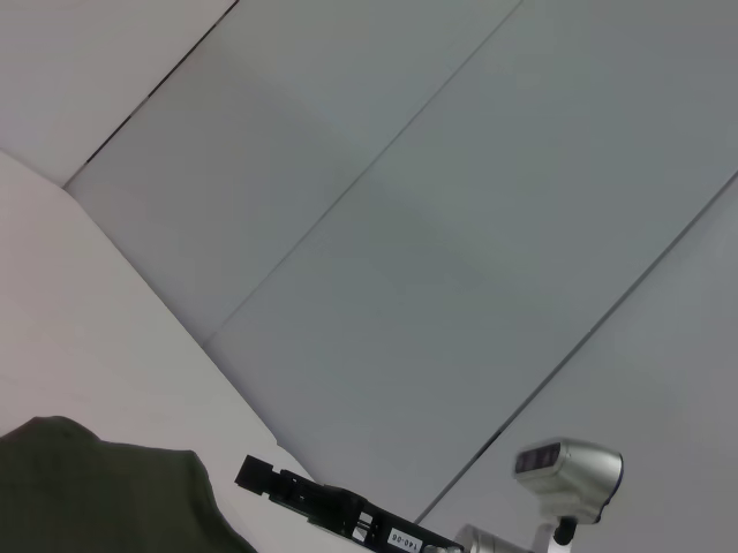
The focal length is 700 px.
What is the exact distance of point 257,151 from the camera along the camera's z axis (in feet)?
3.48

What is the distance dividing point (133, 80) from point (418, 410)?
2.230ft

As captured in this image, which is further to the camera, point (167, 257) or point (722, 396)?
point (167, 257)

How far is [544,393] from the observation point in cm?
84.6

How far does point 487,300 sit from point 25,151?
0.72 meters

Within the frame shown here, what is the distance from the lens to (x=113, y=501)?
1.170ft

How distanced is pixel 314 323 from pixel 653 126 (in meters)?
0.51

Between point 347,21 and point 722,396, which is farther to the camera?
point 347,21

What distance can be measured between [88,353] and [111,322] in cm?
13.3

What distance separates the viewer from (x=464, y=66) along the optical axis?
99.5 cm

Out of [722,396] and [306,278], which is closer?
[722,396]

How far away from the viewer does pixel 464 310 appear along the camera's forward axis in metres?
0.91

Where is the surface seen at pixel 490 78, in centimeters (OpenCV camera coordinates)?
(17.9, -28.1, 97.9)

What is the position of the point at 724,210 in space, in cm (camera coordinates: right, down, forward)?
(43.3, -8.5, 84.6)

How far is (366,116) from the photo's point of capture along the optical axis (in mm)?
1023

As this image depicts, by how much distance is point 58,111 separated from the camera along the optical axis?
3.475 ft

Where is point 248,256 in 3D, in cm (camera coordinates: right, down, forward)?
(-16.4, -3.6, 102.1)

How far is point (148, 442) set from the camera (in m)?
0.59

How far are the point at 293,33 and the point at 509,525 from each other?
0.78 metres

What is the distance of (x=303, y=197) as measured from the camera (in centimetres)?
102.0

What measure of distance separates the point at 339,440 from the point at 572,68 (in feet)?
1.91
